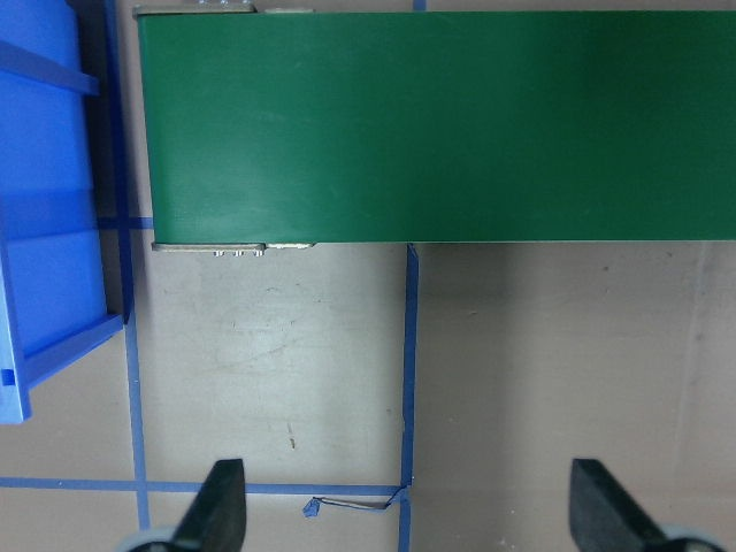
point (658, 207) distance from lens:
363mm
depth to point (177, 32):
345mm
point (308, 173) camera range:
362mm
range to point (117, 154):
428mm
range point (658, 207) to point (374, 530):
361mm
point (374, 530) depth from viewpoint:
487mm
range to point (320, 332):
454mm
